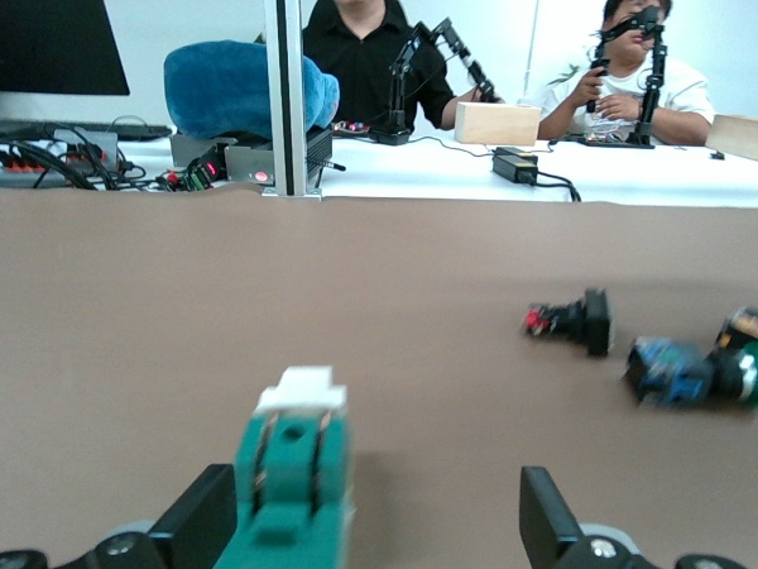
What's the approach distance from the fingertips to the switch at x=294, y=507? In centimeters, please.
Approx. 1.6 centimeters.

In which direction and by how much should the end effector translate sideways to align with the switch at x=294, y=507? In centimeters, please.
3.2 centimeters to the left, roughly.

